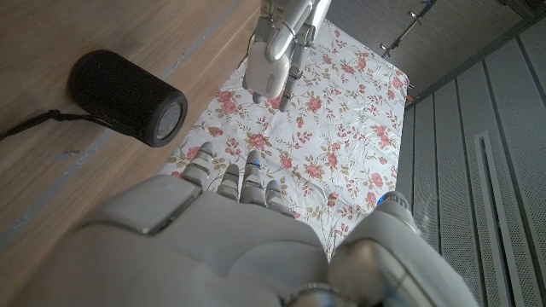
- To pick up the speaker at (125, 97), how wide is it across, in metres? Return JSON.
- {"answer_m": 0.079}
- How far does the speaker at (125, 97) lie from the point of view of this shot, in metres? Return JSON.
- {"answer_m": 0.218}
